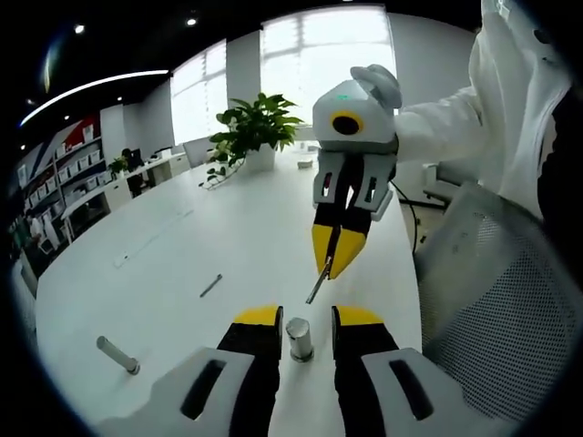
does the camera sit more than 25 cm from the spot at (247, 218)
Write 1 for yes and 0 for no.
1

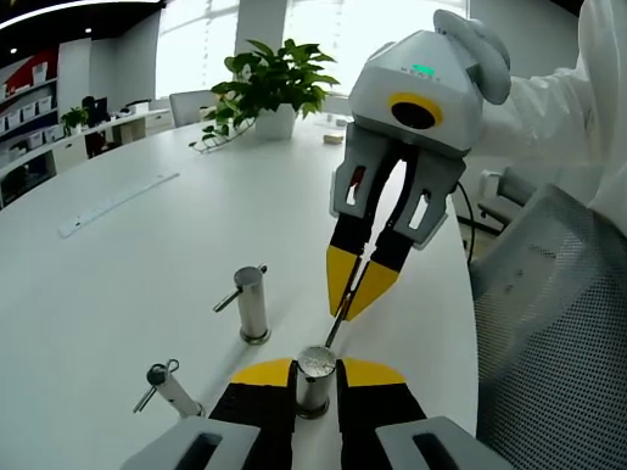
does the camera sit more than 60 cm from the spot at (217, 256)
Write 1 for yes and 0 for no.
0

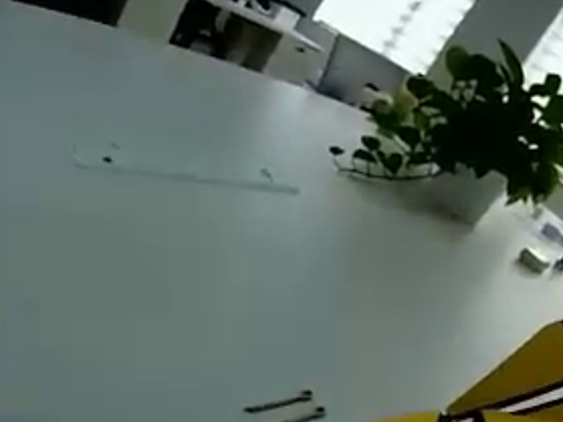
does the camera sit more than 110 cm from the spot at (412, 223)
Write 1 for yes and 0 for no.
0

